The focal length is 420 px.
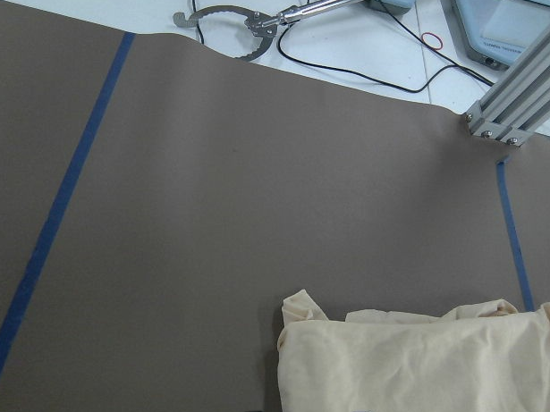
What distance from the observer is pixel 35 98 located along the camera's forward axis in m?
0.349

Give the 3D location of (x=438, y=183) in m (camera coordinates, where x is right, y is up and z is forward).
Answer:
(0.162, 0.022, 0.411)

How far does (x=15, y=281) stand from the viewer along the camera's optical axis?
10.84 inches

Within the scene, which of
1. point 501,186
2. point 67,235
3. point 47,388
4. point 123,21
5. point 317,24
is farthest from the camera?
point 317,24

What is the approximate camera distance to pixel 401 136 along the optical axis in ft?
1.415

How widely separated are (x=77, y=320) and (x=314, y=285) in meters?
0.169

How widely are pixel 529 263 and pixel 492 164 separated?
112 mm

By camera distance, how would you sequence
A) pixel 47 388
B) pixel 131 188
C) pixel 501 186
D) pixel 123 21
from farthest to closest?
1. pixel 123 21
2. pixel 501 186
3. pixel 131 188
4. pixel 47 388

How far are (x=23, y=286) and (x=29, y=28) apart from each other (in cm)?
25.1

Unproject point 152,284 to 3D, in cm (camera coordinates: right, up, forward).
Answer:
(-8.7, -5.6, 29.5)

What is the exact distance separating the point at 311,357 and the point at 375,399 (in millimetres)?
53

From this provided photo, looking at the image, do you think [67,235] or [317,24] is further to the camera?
[317,24]

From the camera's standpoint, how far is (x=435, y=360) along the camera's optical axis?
31.4 centimetres

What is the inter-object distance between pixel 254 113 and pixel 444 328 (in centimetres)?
25.3

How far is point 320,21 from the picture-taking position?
2.209 feet

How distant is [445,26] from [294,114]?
0.511m

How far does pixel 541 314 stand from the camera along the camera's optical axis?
0.361 metres

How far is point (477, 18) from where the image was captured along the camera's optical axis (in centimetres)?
74.3

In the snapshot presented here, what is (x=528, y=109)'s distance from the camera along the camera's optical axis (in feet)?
1.371

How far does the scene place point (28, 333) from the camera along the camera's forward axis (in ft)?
0.859

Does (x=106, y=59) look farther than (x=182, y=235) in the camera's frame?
Yes

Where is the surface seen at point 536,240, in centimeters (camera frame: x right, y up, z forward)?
(25.6, -3.4, 40.3)

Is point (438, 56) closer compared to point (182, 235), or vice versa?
point (182, 235)
